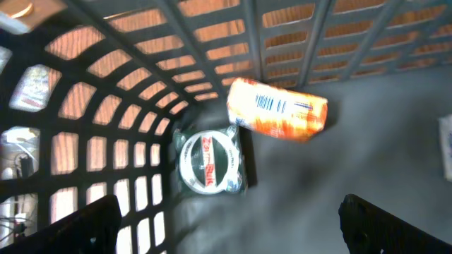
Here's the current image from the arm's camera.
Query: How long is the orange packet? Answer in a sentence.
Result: The estimate for the length of the orange packet is 0.075 meters.
